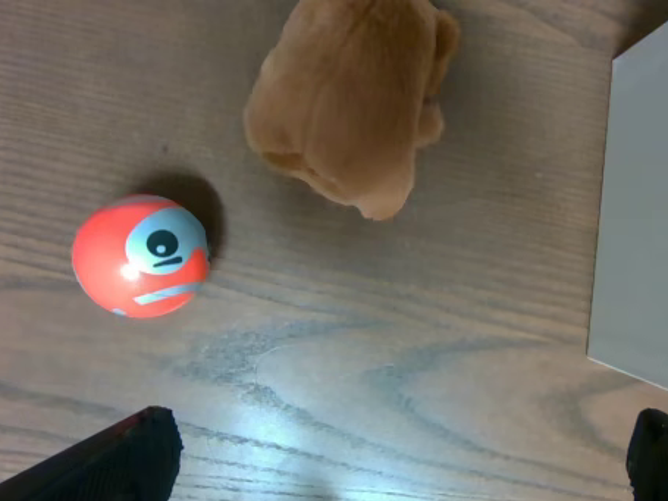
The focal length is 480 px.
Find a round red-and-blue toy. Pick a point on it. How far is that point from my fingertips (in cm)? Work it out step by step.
Where the fingertips would meet: pixel (394, 433), depth ≈ 9.5 cm
Round red-and-blue toy: pixel (140, 254), depth ≈ 20.7 cm
Ahead = object depth - fingertip depth = 20.7 - 9.5 = 11.2 cm
Right of the fingertips ≈ -11.2 cm
Down from the fingertips ≈ -3.8 cm
Total distance = sqrt(ahead^2 + right^2 + down^2) = sqrt(11.2^2 + (-11.2)^2 + (-3.8)^2) = 16.3 cm
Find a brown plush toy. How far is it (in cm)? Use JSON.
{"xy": [342, 115], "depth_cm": 20.0}
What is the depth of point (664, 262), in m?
0.22
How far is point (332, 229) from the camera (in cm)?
27.3
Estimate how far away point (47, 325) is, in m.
0.25
